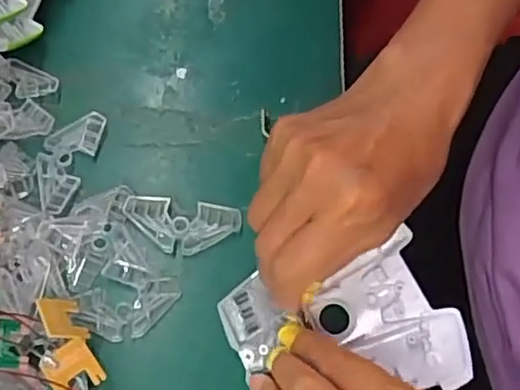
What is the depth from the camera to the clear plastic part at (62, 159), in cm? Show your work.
Opposite edges: (94, 111), (43, 213)
Physical span across the line of sight ≈ 6.9 cm
Span in the image = √((94 − 43)² + (213 − 111)²) = 114 px
Focal length ≈ 610 px
Depth = focal length × physical span ÷ span in the image = 610 × 6.9 ÷ 114 = 36.9 cm
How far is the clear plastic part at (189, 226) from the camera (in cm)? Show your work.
Opposite edges: (123, 213), (242, 229)
Physical span across the line of sight ≈ 7.0 cm
Span in the image = √((242 − 123)² + (229 − 213)²) = 120 px
Depth = focal length × physical span ÷ span in the image = 610 × 7.0 ÷ 120 = 35.6 cm
